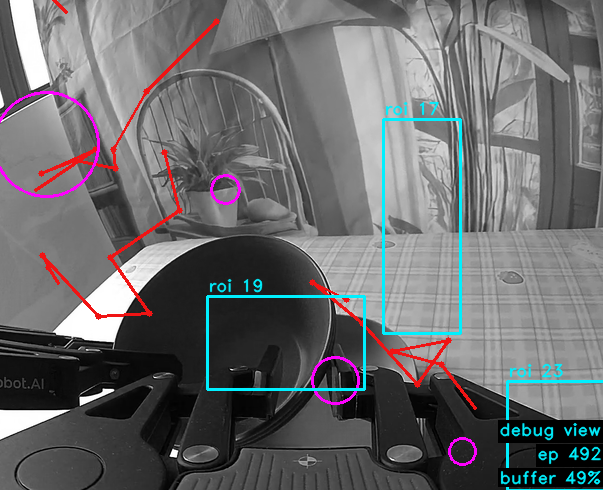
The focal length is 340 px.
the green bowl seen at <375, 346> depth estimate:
274 millimetres
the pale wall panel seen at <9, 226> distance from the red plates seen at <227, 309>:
1143 millimetres
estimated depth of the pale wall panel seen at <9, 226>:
838 millimetres
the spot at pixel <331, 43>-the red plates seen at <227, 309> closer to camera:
the red plates seen at <227, 309>
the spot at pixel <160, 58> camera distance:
585 millimetres
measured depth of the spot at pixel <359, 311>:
364 millimetres
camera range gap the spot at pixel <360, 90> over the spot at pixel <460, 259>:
90 millimetres
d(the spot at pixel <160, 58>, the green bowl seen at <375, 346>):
654 millimetres
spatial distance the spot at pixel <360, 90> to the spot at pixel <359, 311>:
334 millimetres
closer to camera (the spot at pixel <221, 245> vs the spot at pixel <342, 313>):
the spot at pixel <221, 245>
